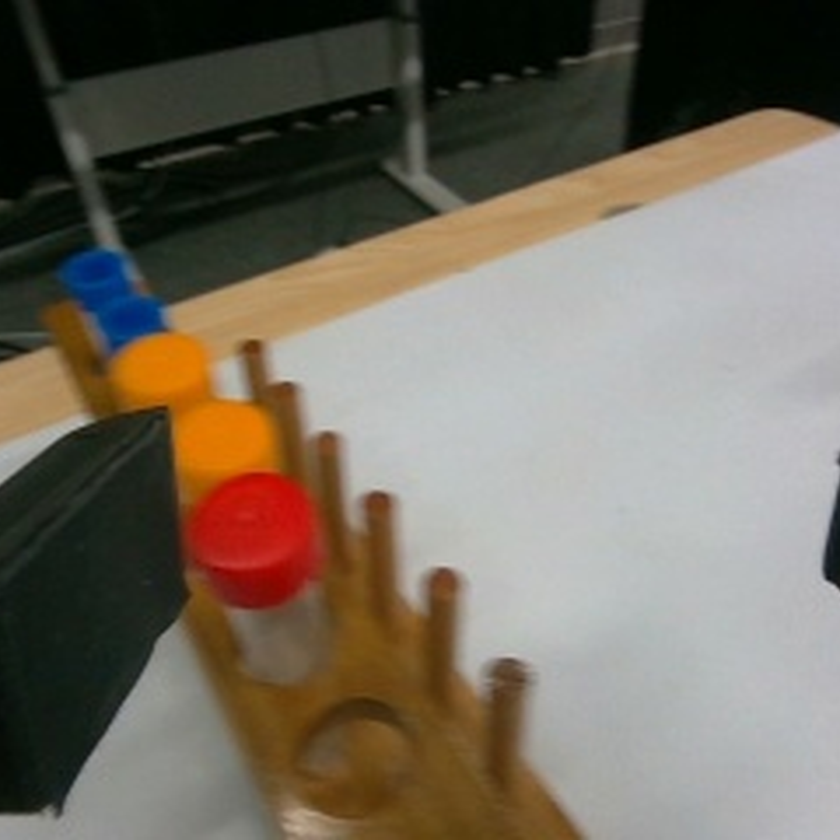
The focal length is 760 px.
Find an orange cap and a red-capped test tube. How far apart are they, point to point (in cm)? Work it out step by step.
Orange cap: at (159, 369), depth ≈ 16.5 cm
Red-capped test tube: at (257, 551), depth ≈ 12.5 cm
Difference across the image ≈ 4.5 cm
Depth difference = 16.5 - 12.5 = 4.0 cm
Straight-line distance = sqrt(difference across the image^2 + depth difference^2) = sqrt(4.5^2 + 4.0^2) = 6.0 cm
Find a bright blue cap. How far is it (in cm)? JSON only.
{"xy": [96, 271], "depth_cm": 21.1}
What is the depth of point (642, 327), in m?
0.387
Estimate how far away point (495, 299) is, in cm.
41.0
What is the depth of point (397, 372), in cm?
36.6
